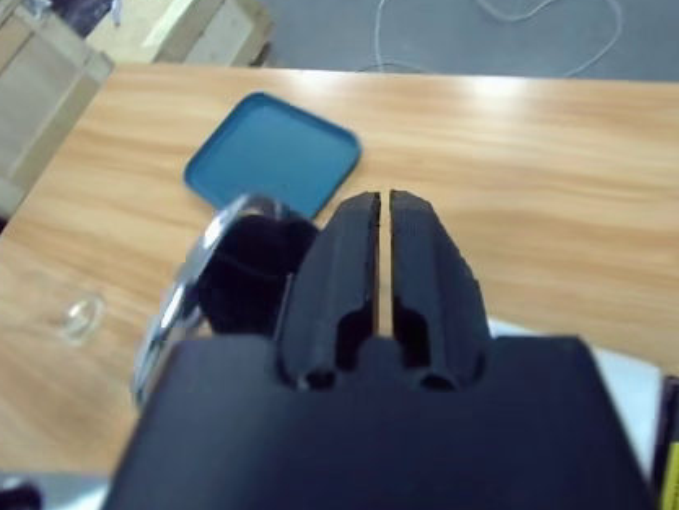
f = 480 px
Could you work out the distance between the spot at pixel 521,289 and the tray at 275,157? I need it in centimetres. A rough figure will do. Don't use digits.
thirty-five centimetres
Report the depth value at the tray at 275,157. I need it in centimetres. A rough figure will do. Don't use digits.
sixty-two centimetres
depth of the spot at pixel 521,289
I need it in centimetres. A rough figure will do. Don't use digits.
forty-two centimetres
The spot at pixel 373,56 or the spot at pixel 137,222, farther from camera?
the spot at pixel 373,56
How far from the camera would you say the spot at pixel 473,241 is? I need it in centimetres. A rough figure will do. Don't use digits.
forty-six centimetres
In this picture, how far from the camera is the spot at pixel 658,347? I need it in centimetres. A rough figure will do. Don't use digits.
thirty-five centimetres
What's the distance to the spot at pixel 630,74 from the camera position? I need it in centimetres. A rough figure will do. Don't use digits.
one hundred twenty-eight centimetres
